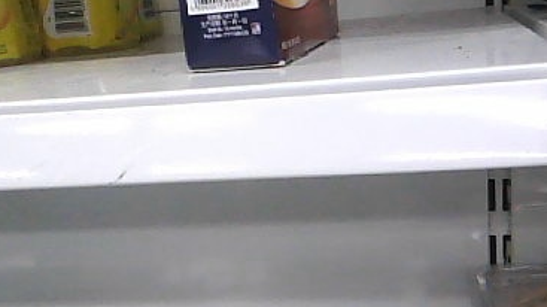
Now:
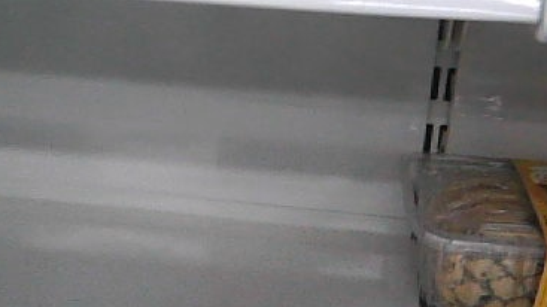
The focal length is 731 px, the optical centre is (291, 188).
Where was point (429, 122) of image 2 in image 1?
[492, 233]
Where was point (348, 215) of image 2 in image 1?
out of view
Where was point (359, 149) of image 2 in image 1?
[425, 268]
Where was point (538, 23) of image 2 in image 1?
out of view
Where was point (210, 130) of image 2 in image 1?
[278, 265]
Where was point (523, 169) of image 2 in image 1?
out of view
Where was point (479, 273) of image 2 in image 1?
out of view
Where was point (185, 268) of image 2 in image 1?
out of view
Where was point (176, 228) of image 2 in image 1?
out of view
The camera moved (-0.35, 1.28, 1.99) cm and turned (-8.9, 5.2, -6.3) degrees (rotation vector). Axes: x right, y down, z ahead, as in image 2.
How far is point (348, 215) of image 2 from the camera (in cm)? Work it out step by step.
Same point in image 1: out of view, so can't triangulate
Depth ≈ 65.2 cm
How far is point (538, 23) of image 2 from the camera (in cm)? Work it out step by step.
Same point in image 1: out of view, so can't triangulate
Depth ≈ 22.3 cm
